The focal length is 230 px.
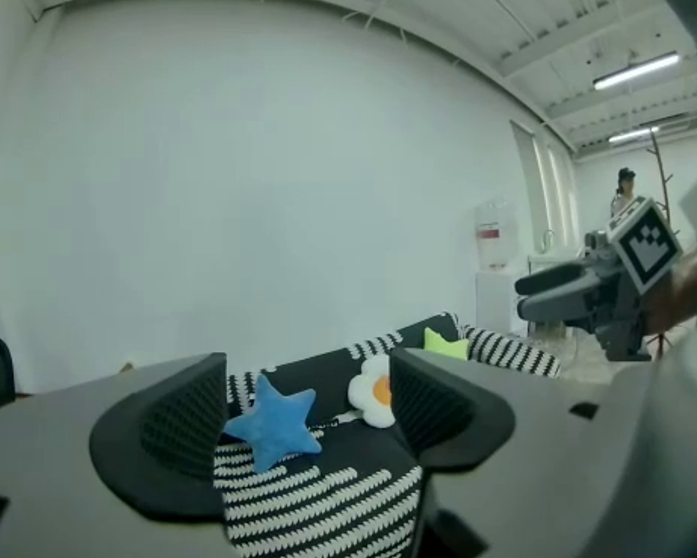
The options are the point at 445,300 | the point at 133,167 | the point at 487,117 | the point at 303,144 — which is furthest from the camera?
the point at 487,117

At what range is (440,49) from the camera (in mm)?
1517

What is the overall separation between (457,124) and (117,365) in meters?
2.614

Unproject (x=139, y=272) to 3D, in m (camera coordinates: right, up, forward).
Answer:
(-0.794, -0.003, 0.677)

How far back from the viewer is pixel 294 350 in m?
1.008

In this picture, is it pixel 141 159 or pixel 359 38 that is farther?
pixel 359 38

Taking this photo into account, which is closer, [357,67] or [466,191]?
[357,67]

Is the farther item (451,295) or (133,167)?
(451,295)

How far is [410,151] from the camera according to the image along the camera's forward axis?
1306 mm

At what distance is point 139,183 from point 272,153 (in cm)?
59.3

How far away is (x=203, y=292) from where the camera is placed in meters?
0.807

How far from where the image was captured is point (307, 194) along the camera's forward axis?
0.996 metres

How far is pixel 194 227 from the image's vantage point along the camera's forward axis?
0.769 metres

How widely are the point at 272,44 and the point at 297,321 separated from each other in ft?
4.908

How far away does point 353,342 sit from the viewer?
1.157 meters

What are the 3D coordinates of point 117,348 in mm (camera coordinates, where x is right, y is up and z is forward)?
(-892, -317, 642)

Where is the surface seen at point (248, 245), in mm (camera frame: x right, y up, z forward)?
(-411, 132, 885)

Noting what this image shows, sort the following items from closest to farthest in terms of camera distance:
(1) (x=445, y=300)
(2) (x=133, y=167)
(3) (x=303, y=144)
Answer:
(2) (x=133, y=167) < (3) (x=303, y=144) < (1) (x=445, y=300)

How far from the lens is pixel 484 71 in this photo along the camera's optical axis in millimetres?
1713

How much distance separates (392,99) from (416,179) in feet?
1.873

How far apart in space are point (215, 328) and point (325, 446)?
2.122 ft

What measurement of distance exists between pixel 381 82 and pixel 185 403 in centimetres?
176.2

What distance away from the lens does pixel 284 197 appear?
0.946m
